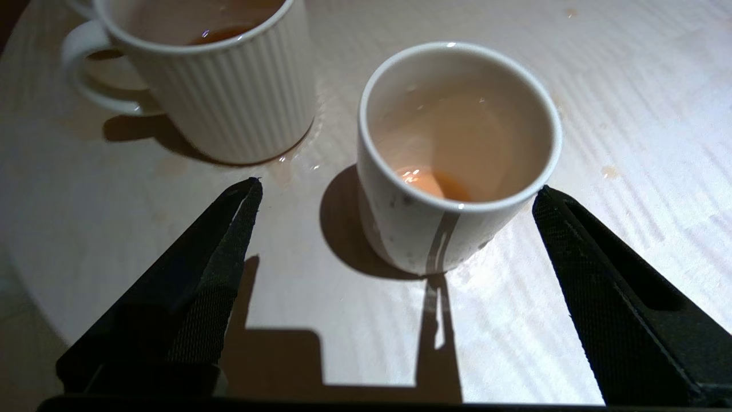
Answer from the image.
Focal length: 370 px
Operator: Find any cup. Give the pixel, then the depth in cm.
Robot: column 457, row 154, 21 cm
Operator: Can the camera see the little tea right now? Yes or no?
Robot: yes
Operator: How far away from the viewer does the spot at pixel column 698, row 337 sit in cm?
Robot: It's about 8 cm away.
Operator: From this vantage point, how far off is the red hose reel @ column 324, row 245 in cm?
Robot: I can't see the red hose reel here.
